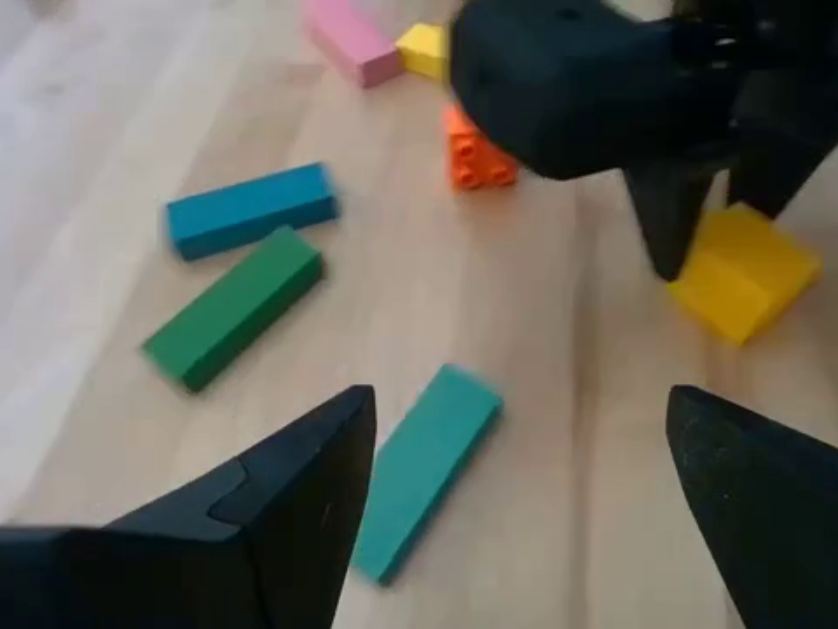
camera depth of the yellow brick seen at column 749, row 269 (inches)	7.8
